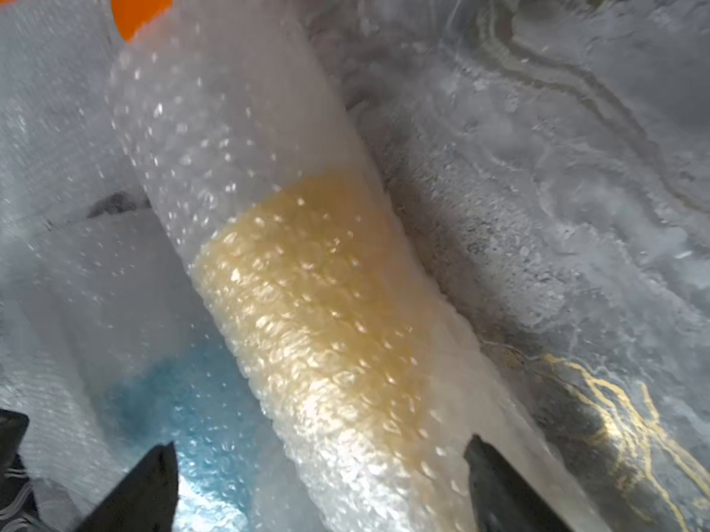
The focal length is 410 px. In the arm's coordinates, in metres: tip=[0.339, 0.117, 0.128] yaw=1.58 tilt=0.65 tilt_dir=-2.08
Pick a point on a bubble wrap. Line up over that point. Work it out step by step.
Bubble wrap: pixel (377, 386)
Going straight down, the gripper lands at: (431, 365)
Error right in the image ≈ -0.014 m
Error up in the image ≈ -0.006 m
Image right, in the arm's axes = (cos(yaw), sin(yaw)) = (cos(1.58), sin(1.58)) = (-0.009, 1.000)
Image up, in the arm's axes = (-sin(yaw), cos(yaw)) = (-1.000, -0.009)
Move = error right × image right + error up × image up = -0.014 × (-0.009, 1.000) + (-0.006) × (-1.000, -0.009) = (0.006, -0.014) m
New position = tip + move = (0.339, 0.117) + (0.006, -0.014) = (0.345, 0.103) m
Distance to move = √(0.006² + (-0.014)²) = 0.015 m
Lined up to begin with (within 0.02 m)? 0.015 < 0.02, so yes
